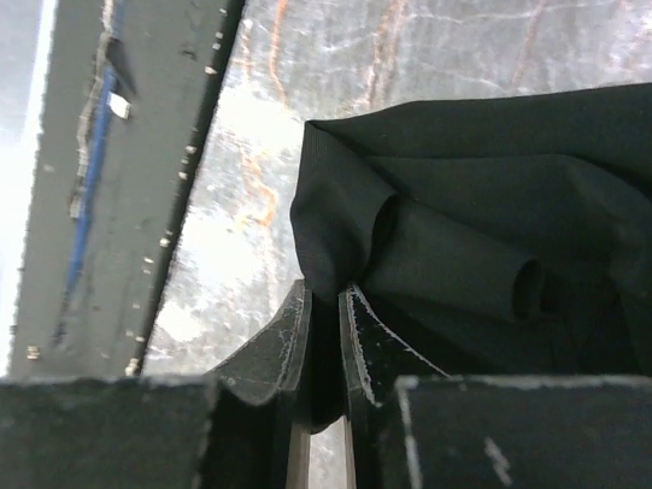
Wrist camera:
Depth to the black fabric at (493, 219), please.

It's 0.120 m away.

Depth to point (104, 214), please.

It's 0.231 m away.

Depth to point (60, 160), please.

It's 0.243 m away.

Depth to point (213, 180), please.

It's 0.187 m away.

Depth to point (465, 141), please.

It's 0.125 m away.

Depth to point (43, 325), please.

It's 0.276 m away.

